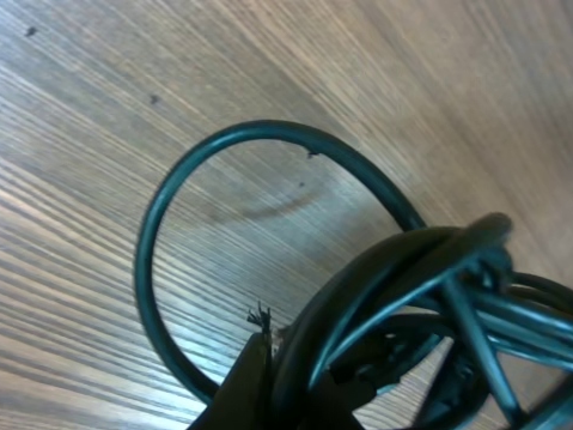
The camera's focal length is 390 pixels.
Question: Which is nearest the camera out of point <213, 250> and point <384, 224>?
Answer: Point <213, 250>

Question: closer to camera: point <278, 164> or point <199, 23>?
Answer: Point <199, 23>

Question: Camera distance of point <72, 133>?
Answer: About 19 cm

